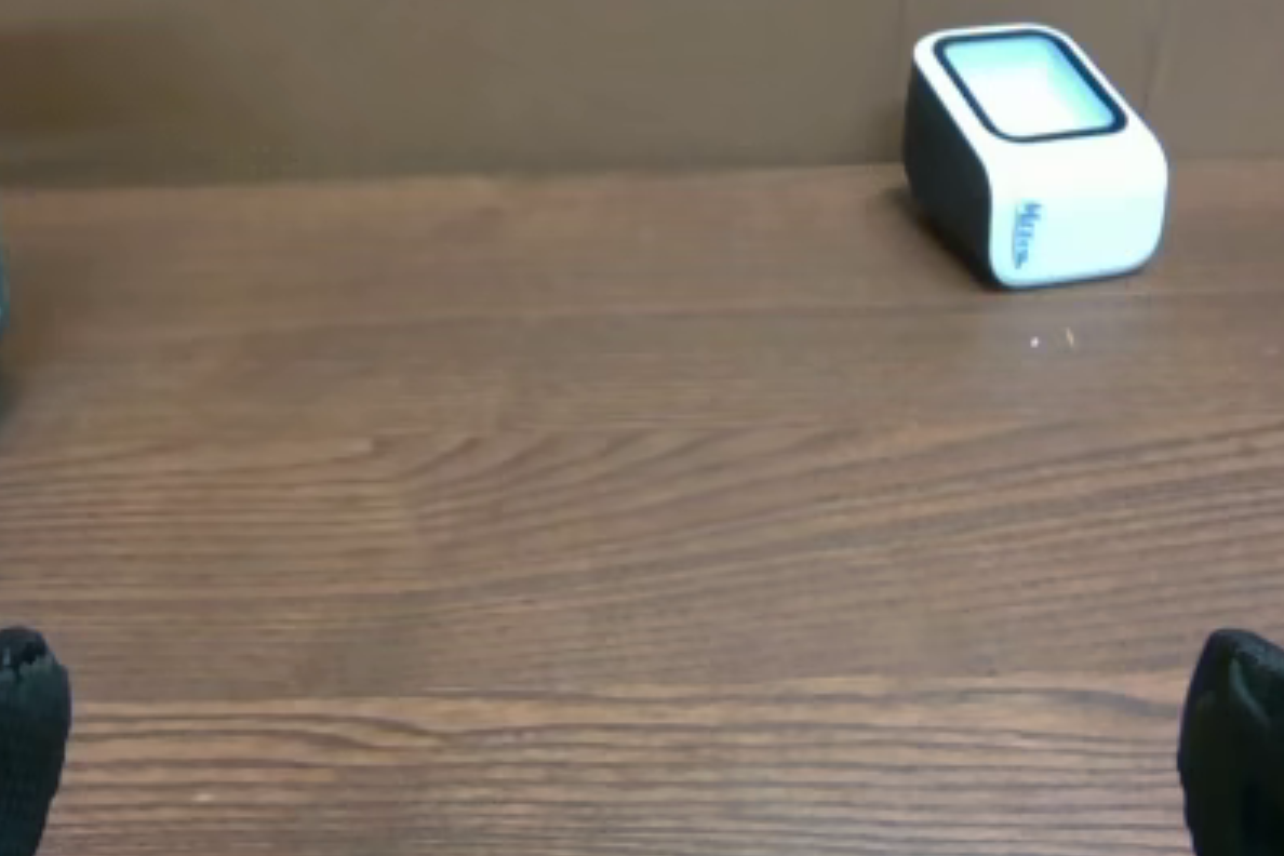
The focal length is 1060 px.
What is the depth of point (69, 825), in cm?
26.5
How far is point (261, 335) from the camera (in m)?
0.48
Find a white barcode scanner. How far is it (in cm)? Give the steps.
Position in the image: (1035, 163)
Edge pixels: (906, 157), (1162, 157)
Span in the image = 1162 - 906 = 256 px
Physical span ≈ 12.1 cm
Distance from the camera = focal length · physical span / span in the image = 1060 · 12.1 / 256 = 50.1 cm
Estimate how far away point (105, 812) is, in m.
0.27
